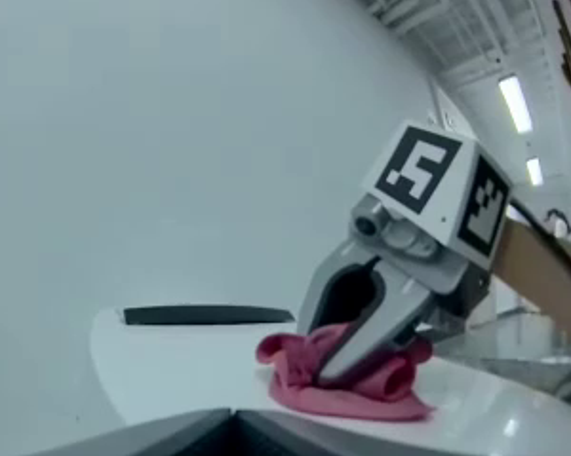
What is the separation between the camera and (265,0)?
45.02 inches

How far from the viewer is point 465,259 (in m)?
0.168

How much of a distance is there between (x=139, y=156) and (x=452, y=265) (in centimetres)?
67.2

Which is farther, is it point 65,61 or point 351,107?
point 351,107

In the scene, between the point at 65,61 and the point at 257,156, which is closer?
the point at 65,61

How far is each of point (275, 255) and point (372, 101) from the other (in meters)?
1.124

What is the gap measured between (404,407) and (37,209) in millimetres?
667

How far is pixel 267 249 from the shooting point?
82.6 centimetres

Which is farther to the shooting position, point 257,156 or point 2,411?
point 257,156

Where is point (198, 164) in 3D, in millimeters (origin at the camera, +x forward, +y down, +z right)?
(736, -174, -224)

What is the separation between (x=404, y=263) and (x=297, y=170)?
0.826 m

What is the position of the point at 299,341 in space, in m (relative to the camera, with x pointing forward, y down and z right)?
(0.200, 0.081, 0.012)

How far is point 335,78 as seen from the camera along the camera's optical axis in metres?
1.325

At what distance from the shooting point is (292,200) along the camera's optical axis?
938mm

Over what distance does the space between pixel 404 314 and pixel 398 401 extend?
6.3cm

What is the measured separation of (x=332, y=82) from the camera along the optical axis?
4.229 ft

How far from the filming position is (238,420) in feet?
0.306

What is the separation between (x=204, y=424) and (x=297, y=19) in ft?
5.224

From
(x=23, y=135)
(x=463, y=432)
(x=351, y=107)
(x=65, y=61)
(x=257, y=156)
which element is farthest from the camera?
(x=351, y=107)

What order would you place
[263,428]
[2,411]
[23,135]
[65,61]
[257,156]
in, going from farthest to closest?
[257,156], [65,61], [23,135], [2,411], [263,428]

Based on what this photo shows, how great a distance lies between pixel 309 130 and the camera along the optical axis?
108.5 centimetres

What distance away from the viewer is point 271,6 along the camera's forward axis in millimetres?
1159

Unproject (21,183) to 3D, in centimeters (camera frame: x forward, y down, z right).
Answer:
(43.9, -11.1, -52.8)
